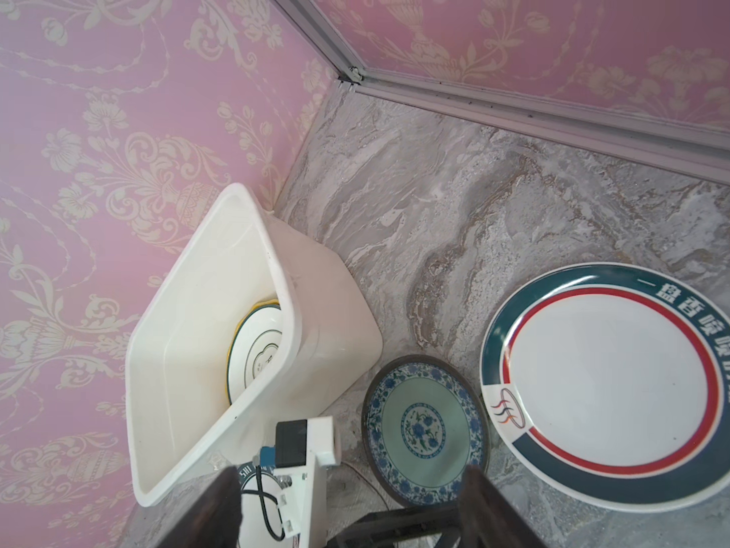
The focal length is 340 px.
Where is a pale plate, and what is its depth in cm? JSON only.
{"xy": [623, 393], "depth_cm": 27.3}
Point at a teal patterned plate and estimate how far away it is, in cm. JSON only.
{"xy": [423, 422], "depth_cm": 37.7}
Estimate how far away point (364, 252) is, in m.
0.478
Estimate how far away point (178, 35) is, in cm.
45.6
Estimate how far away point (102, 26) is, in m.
0.407
